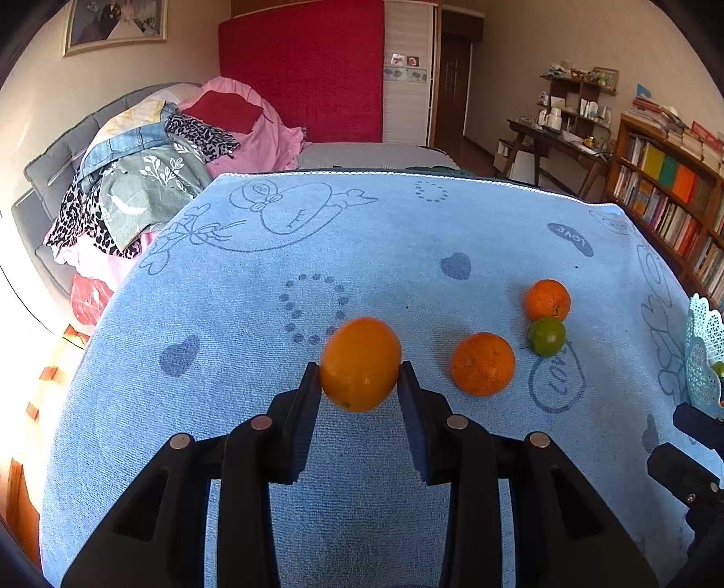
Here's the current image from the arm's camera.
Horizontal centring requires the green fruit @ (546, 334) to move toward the left.
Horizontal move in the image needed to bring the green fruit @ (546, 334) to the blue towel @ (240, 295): left.
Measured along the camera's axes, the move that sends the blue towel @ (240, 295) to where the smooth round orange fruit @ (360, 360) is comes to 0.09 meters to the right, 0.03 meters down and 0.10 meters back.
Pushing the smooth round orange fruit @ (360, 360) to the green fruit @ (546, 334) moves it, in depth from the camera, farther
